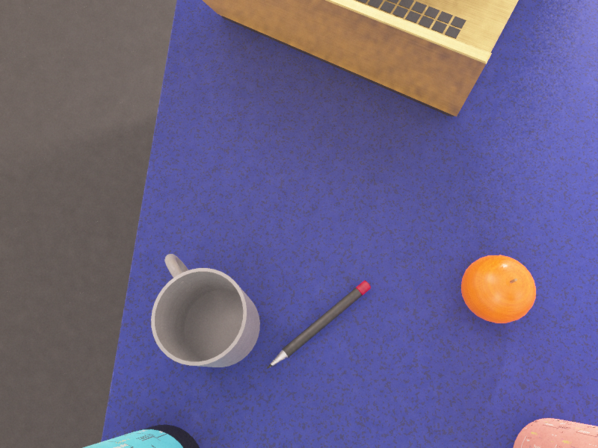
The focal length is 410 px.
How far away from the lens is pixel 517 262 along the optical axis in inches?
15.59

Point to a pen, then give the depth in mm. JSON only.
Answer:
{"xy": [321, 322], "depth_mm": 423}

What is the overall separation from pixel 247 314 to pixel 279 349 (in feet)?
0.290

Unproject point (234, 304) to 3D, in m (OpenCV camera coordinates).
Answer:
(-0.069, 0.086, 0.441)

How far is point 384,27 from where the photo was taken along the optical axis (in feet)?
1.047

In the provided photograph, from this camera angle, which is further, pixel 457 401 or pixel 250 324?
pixel 457 401

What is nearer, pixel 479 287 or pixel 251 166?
pixel 479 287

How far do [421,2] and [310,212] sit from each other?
0.342 m

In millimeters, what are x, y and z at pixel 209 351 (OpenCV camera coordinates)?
(-92, 132, 425)

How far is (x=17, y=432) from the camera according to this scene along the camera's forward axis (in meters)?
0.997

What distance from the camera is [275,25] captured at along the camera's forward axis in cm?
48.2

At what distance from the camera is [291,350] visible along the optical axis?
41.6cm

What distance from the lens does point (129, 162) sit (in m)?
1.245

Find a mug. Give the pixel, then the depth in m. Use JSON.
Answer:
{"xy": [203, 317], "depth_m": 0.437}

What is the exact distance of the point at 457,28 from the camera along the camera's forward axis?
548mm

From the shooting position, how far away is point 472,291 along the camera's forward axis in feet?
1.295

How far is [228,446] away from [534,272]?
364 mm

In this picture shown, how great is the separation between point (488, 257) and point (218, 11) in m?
0.467
